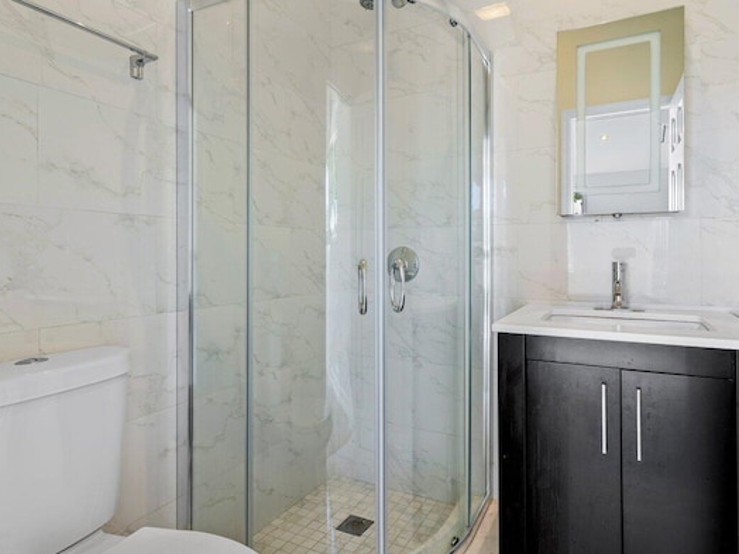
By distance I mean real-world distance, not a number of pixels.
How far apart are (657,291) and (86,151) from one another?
74.4 inches

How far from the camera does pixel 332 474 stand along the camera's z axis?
1.61 meters

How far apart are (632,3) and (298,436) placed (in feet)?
6.58

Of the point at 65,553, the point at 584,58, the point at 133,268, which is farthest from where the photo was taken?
the point at 584,58

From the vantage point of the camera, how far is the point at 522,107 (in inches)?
74.5

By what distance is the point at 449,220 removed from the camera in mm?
1760

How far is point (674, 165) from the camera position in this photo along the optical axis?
1.59 meters

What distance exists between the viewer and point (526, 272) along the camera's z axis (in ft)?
6.15

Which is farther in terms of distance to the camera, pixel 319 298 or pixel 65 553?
pixel 319 298

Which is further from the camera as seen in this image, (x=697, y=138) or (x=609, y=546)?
(x=697, y=138)

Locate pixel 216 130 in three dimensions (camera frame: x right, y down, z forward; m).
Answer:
(-0.51, -0.50, 1.63)

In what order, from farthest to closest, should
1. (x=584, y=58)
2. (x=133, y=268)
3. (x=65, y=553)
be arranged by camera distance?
(x=584, y=58) → (x=133, y=268) → (x=65, y=553)

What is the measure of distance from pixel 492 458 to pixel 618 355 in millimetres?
930

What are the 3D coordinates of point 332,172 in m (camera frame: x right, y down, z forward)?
(-0.12, -0.35, 1.59)

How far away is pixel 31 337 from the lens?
1200 mm

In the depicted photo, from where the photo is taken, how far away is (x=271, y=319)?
164cm

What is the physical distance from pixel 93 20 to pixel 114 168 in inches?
15.7

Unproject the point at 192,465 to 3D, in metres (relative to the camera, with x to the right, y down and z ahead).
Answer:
(-0.60, 0.64, 1.63)

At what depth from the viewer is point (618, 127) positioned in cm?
168

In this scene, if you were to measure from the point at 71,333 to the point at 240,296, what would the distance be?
0.49 meters

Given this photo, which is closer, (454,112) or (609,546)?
(609,546)

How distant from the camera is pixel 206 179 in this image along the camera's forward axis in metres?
1.63

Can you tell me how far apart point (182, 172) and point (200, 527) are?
3.92 feet
